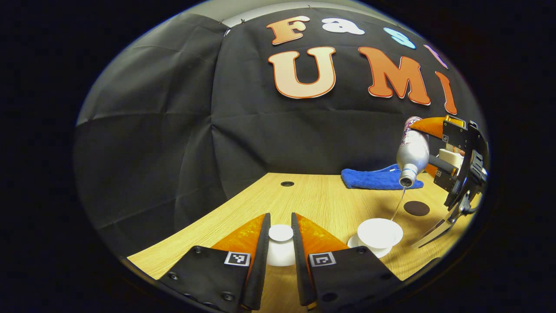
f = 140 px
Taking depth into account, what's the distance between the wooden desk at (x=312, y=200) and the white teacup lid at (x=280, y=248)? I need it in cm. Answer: Roughly 35.0 cm.
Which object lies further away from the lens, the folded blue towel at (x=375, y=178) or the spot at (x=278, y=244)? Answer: The folded blue towel at (x=375, y=178) is the more distant one.
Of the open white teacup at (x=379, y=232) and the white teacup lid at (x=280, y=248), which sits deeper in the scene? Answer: The open white teacup sits farther back.
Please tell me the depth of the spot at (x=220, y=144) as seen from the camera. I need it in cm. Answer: The spot at (x=220, y=144) sits about 67.8 cm away.
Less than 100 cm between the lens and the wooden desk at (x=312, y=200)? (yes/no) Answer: Yes.
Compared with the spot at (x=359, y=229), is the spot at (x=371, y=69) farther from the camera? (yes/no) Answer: Yes.
